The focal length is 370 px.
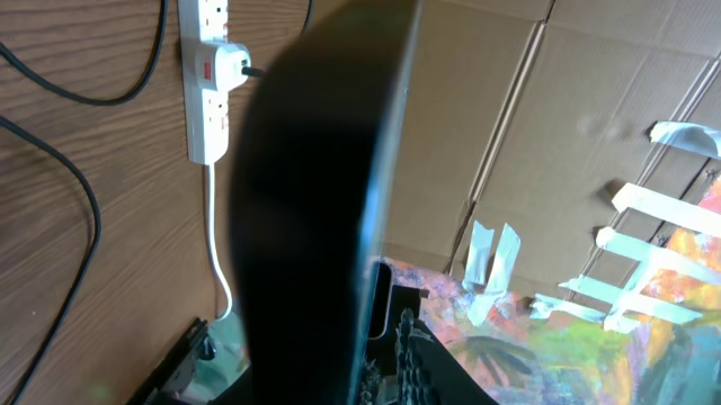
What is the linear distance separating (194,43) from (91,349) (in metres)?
0.34

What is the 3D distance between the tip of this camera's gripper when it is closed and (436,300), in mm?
957

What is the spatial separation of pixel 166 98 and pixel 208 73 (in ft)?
0.18

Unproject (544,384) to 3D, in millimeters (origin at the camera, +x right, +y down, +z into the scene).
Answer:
(537, 531, 1063)

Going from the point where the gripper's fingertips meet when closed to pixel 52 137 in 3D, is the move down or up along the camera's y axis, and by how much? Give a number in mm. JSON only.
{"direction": "up", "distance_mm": 84}

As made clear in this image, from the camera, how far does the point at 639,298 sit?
87.5 cm

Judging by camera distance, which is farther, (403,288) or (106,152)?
(106,152)

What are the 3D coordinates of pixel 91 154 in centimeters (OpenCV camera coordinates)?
(-23.6, -4.3, 31.7)

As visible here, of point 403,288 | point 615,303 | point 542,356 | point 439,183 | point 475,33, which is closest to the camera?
point 403,288

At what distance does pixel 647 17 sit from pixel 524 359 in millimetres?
870

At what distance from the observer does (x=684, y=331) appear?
35.17 inches

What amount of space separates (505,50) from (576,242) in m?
0.47

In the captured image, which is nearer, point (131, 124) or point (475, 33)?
point (131, 124)

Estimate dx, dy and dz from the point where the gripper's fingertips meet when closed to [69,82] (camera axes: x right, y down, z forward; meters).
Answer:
(-0.225, -0.127, 0.184)

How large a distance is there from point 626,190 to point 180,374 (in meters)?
0.90

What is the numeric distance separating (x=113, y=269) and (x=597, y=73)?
2.689 ft

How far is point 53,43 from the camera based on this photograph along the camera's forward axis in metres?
0.26

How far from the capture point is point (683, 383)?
0.96 meters

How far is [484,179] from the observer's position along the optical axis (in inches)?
31.97

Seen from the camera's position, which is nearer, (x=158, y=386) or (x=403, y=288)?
(x=403, y=288)

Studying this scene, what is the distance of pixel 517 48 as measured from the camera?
681mm

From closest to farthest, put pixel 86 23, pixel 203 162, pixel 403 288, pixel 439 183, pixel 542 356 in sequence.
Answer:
pixel 403 288 → pixel 86 23 → pixel 203 162 → pixel 439 183 → pixel 542 356

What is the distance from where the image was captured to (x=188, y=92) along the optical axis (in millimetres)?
413

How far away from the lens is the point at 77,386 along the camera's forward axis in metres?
0.37

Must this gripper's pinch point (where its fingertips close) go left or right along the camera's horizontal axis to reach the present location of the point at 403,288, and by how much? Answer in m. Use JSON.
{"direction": "right", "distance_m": 0.025}

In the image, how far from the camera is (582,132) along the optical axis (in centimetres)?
72.8

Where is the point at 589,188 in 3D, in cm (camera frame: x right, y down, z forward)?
(48.7, -3.2, 77.6)
